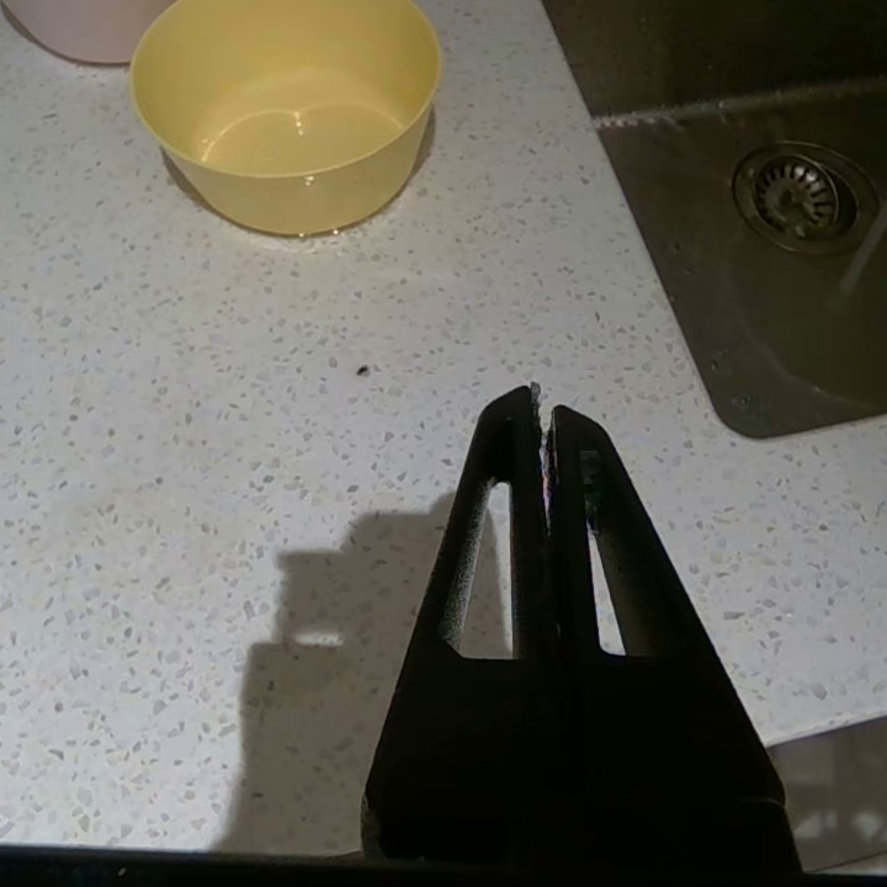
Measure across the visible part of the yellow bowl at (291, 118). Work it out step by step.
True size ≈ 11.1 cm
Opposite edges: (141, 118), (429, 118)
Apparent size = 429 - 141 = 288 px
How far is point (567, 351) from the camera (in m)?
0.302
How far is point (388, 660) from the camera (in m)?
0.256
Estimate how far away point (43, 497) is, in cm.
28.0
